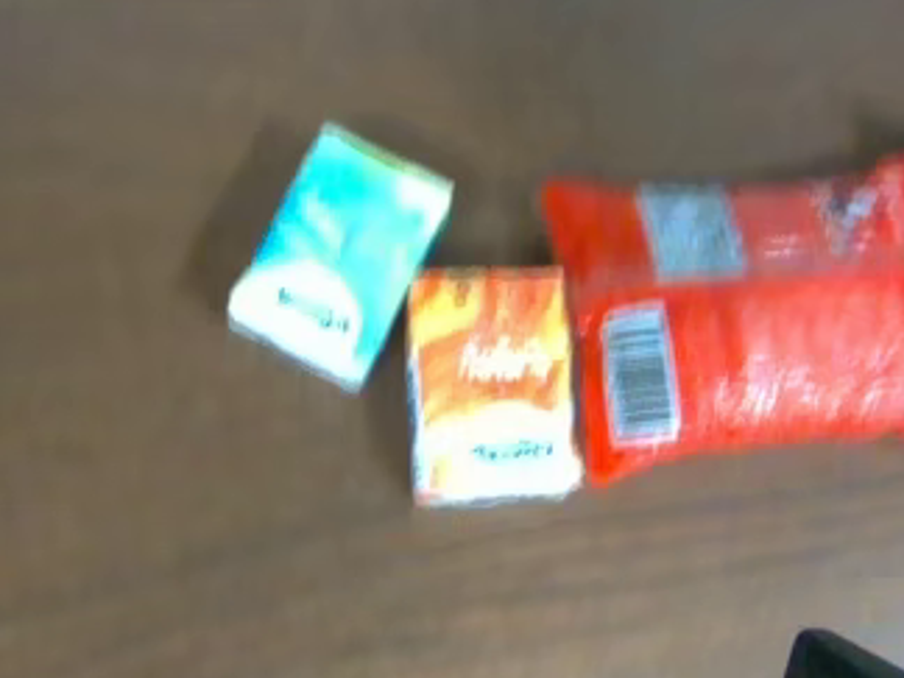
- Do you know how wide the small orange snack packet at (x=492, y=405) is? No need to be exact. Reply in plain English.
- The small orange snack packet at (x=492, y=405) has a width of 5 cm.
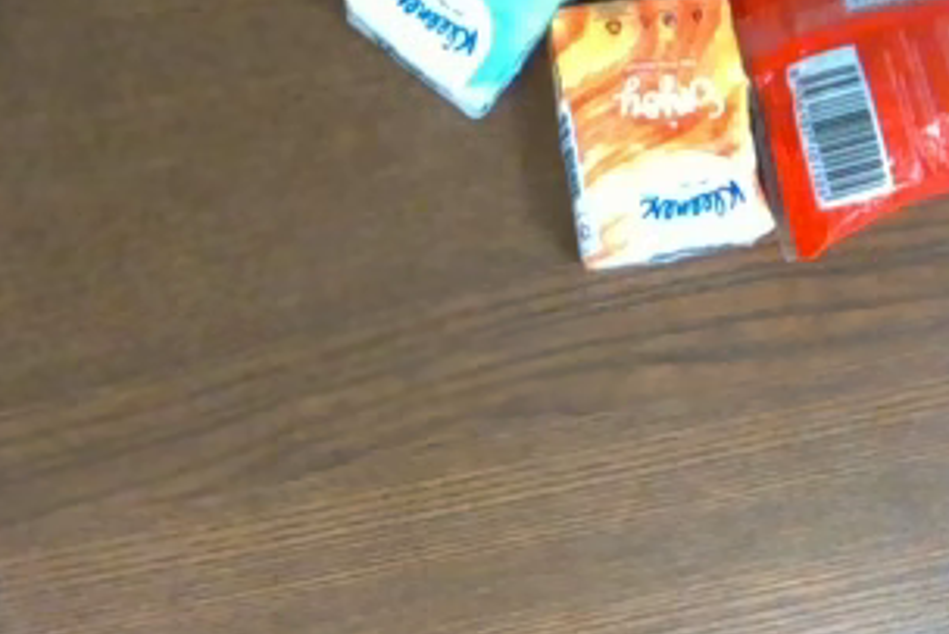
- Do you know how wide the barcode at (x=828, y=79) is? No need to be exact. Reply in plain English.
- The barcode at (x=828, y=79) has a width of 2 cm.
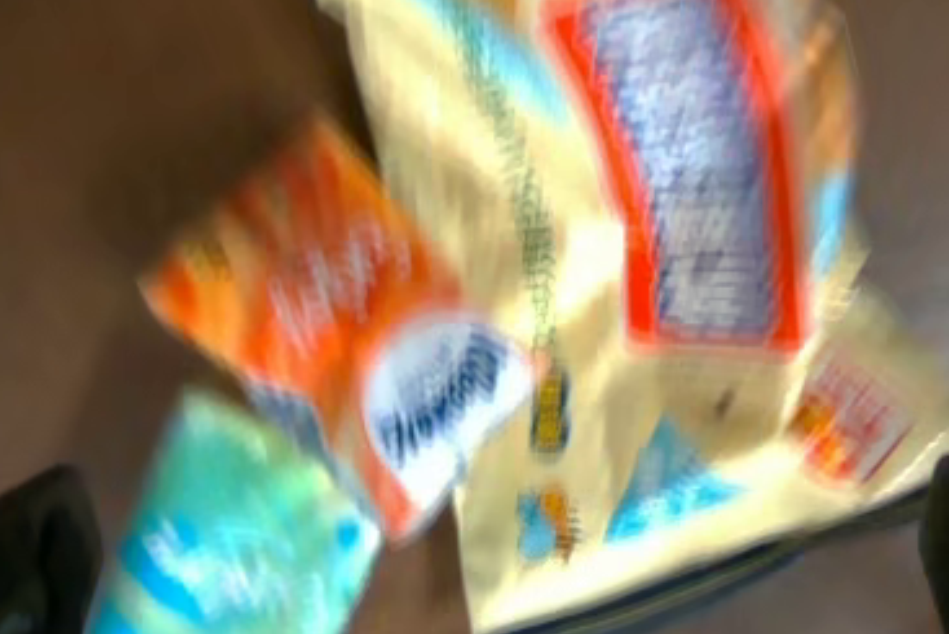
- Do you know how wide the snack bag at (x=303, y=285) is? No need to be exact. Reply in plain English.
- The snack bag at (x=303, y=285) has a width of 5 cm.
